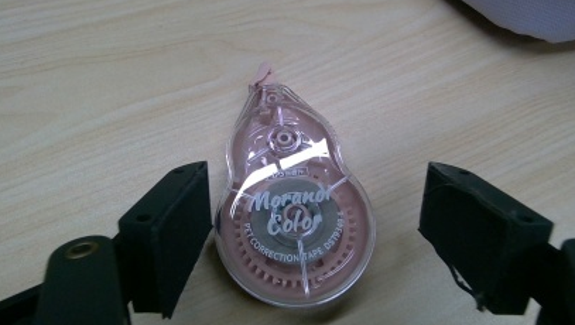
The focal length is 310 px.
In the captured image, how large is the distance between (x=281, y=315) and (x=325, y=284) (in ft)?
0.060

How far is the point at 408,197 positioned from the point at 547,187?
5.6cm

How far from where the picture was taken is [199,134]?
12.6cm

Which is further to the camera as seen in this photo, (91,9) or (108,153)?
(91,9)

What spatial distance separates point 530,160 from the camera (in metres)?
0.123

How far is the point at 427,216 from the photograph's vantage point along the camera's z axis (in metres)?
0.088

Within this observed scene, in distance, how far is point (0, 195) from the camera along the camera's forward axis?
11.3cm

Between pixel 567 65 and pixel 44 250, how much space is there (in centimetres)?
23.8

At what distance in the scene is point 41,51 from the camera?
0.147 m

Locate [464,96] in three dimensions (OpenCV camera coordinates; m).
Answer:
(0.080, -0.030, 0.138)

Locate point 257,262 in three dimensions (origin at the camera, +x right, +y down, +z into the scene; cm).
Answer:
(-0.9, 3.1, 9.7)

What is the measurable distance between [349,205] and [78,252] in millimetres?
72

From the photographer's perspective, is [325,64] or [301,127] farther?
[325,64]

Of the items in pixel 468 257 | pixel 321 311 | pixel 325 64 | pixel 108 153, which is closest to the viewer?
pixel 468 257

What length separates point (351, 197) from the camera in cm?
10.0

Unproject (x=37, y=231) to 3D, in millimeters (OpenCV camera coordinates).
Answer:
(-87, 24, 107)

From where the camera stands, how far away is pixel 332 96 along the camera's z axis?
0.137m

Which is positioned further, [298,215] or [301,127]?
[301,127]

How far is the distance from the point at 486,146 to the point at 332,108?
66 millimetres

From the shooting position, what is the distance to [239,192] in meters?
0.101

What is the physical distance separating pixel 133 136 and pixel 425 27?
15.2 centimetres

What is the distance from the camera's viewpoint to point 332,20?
0.161 meters

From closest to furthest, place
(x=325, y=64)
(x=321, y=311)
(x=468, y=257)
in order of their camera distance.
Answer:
(x=468, y=257) → (x=321, y=311) → (x=325, y=64)
